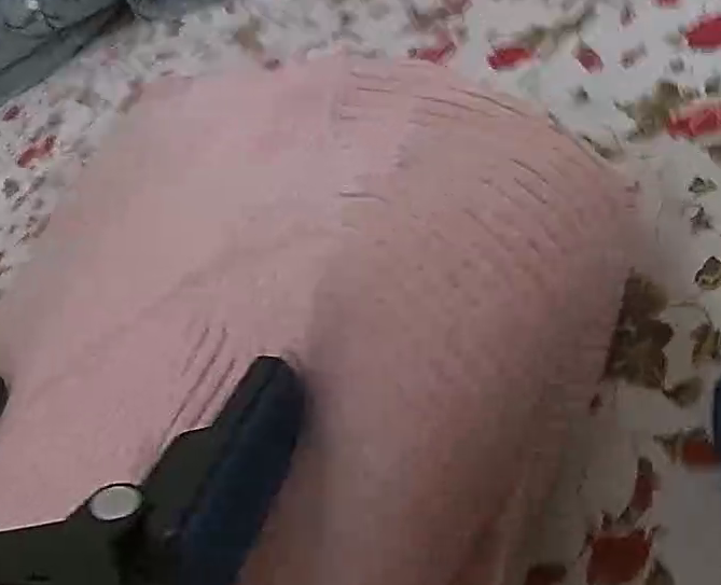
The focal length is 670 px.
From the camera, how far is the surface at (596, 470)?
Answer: around 12.4 centimeters
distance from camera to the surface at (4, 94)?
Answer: around 60.9 centimeters
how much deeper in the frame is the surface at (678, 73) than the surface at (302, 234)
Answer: around 2.8 centimeters
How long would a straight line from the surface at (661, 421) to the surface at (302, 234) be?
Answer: around 8.9 centimeters
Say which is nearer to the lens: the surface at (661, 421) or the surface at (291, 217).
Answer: the surface at (661, 421)
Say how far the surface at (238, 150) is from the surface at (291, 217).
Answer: around 4.4 centimeters
